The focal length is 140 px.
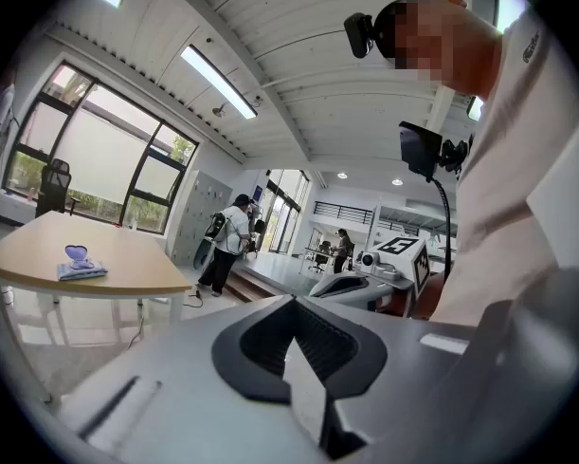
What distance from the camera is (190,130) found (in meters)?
2.28

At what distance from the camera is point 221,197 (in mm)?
2978

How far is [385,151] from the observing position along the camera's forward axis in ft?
6.19

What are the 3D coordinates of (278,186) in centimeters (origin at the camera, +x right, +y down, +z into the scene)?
(-41.2, -163.2, 496.2)

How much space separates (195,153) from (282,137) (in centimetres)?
201.8

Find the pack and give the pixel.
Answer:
(81, 269)

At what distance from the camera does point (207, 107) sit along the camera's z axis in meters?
1.93

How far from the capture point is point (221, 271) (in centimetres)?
192.0

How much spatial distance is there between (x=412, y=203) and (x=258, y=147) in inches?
246.07

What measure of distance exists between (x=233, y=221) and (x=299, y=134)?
1847 millimetres

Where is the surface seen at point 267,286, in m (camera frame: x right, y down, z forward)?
(-0.394, 0.975, 2.479)

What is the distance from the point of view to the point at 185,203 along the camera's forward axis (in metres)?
2.38

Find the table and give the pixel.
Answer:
(133,272)

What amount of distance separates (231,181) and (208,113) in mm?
1785

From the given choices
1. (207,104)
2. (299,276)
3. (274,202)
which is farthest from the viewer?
(274,202)

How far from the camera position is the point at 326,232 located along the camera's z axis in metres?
5.68

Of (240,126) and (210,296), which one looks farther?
(240,126)

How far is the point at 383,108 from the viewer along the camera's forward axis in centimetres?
118.6

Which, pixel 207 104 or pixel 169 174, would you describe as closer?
pixel 207 104
